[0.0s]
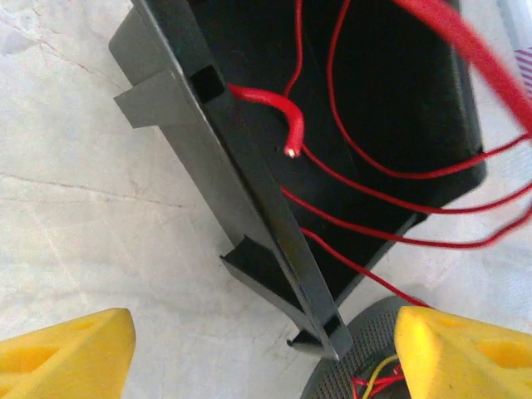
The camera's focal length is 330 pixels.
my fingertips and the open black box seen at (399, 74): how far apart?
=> 4.9 in.
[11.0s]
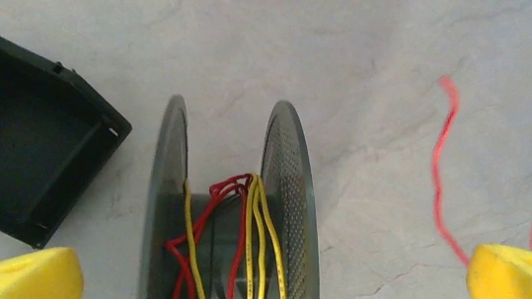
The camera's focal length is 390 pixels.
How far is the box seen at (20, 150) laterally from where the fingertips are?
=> 8.9 in to the left.
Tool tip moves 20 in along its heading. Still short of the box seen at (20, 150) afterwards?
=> No.
